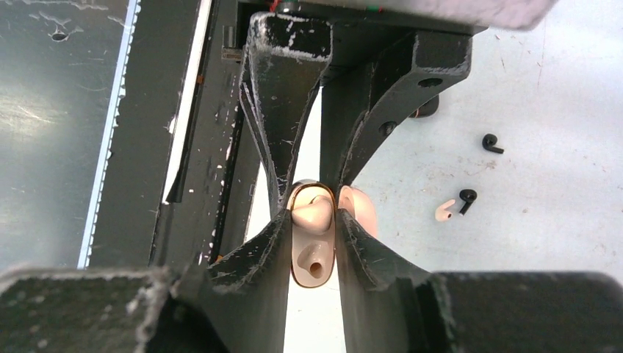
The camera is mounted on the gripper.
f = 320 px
The Euclidean distance from the gripper fingertips to the empty socket @ [316, 269] is 3.1 cm.
The Euclidean distance from the gripper fingertips to the beige earbud @ [311, 213] is 0.6 cm.
